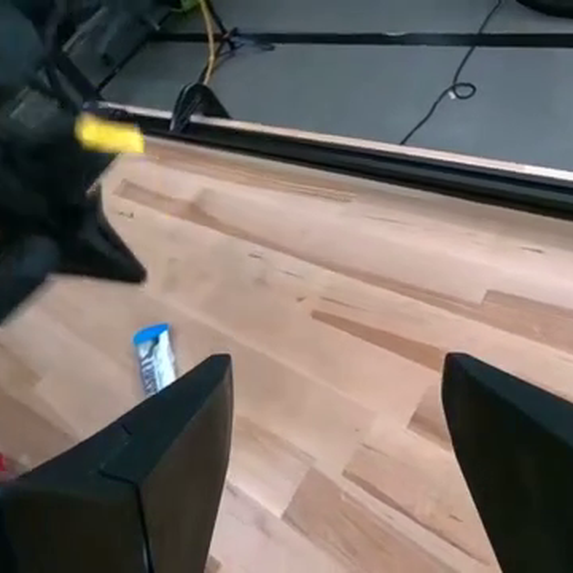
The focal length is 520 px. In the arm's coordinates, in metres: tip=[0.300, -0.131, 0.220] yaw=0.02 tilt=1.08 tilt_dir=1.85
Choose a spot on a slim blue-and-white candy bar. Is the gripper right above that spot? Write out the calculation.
Slim blue-and-white candy bar: at (153, 349)
Where the gripper would land: (499, 558)
Offset right in the picture ≈ -0.249 m
Offset up in the picture ≈ 0.180 m
Picture right, in the arm's axes = (cos(yaw), sin(yaw)) = (cos(0.02), sin(0.02)) = (1.000, 0.020)
Picture up, in the arm's axes = (-sin(yaw), cos(yaw)) = (-0.020, 1.000)
Move = offset right × picture right + offset up × picture up = -0.249 × (1.000, 0.020) + 0.180 × (-0.020, 1.000) = (-0.253, 0.175) m
Target = tip + move = (0.300, -0.131) + (-0.253, 0.175) = (0.047, 0.044) m
Length of the move = √((-0.253)² + 0.175²) = 0.308 m
Lined up (within 0.02 m)? 0.308 ≥ 0.02, so no
